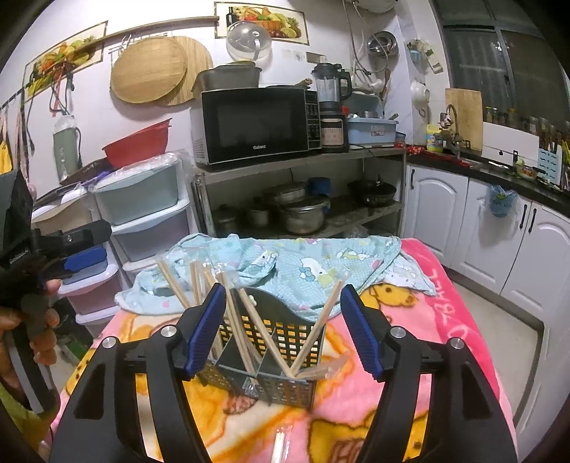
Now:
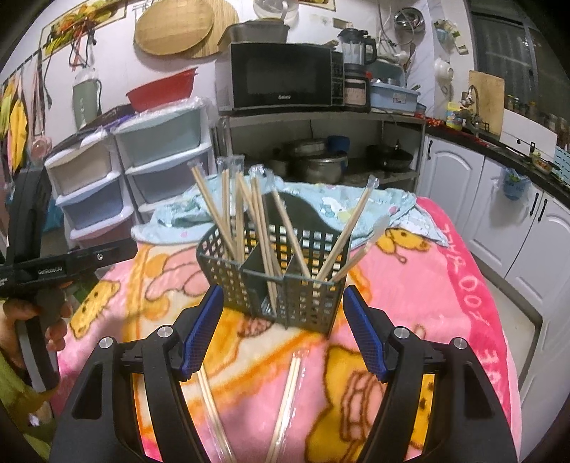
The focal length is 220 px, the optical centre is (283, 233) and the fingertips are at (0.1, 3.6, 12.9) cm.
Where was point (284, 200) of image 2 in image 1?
[253, 296]
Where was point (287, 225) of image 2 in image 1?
[258, 324]
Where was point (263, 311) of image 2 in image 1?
[246, 390]
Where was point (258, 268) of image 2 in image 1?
[235, 360]
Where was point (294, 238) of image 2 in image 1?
[266, 335]
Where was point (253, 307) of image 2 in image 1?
[234, 389]
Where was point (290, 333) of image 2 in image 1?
[273, 410]
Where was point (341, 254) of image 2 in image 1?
[317, 341]
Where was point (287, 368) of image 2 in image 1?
[272, 442]
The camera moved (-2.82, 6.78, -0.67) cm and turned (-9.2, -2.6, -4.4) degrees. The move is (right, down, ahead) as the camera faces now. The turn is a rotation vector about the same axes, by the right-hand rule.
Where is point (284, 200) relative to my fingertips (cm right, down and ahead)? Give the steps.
In image 1: (253, 296)
Lens distortion: small
With the camera's turn undone = (253, 296) rotated by (9.2, 2.6, 4.4) degrees = (261, 257)
Shift in y = 257 − 200 = 57 px
Pixels from centre = 257 − 233 = 24 px
Depth = (focal length × move down − pixels from centre × move ahead) ÷ shift = (220 × 6.78 − 24 × (-0.67)) ÷ 57 = (1491.6 − (-16.08)) ÷ 57 = 1507.68 ÷ 57 = 26.5 cm
Right of the camera = (x − centre x) × depth ÷ focal length = (284 − 283) × 26.5 ÷ 220 = 0.1 cm
Down from the camera = (y − centre y) × depth ÷ focal length = (200 − 233) × 26.5 ÷ 220 = -4.0 cm
From the fingertips = (right, down, depth) − fingertips = (0.1, -4.0, 26.5) − (0.1, 3.6, 12.9) = (0.0, -7.6, 13.6) cm
Between the fingers? no
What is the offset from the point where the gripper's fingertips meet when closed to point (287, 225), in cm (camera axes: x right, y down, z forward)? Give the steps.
In image 1: (258, 324)
Lens distortion: too large to triangulate
Depth by eye ≈ 24.6 cm
Right of the camera = (x − centre x) × depth ÷ focal length = (287 − 283) × 24.6 ÷ 220 = 0.4 cm
Down from the camera = (y − centre y) × depth ÷ focal length = (225 − 233) × 24.6 ÷ 220 = -0.9 cm
From the fingertips = (right, down, depth) − fingertips = (0.4, -0.9, 24.6) − (0.1, 3.6, 12.9) = (0.3, -4.5, 11.7) cm
Between the fingers? no
